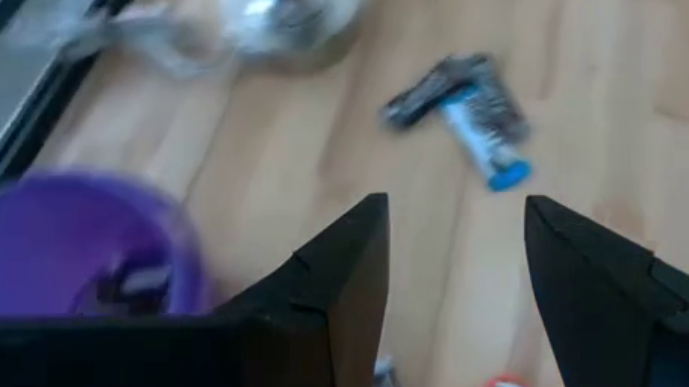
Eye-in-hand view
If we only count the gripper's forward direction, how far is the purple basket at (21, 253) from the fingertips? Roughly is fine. 16 cm
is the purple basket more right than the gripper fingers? nope
